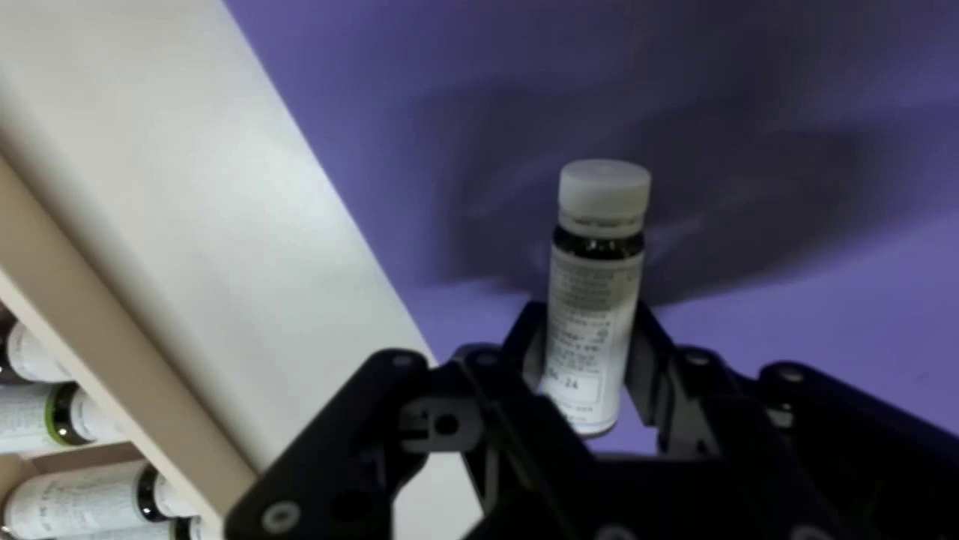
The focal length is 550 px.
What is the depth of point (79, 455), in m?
0.210
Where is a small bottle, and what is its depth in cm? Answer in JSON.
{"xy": [597, 293], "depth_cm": 14.4}
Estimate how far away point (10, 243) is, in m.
0.150
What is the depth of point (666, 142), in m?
0.142
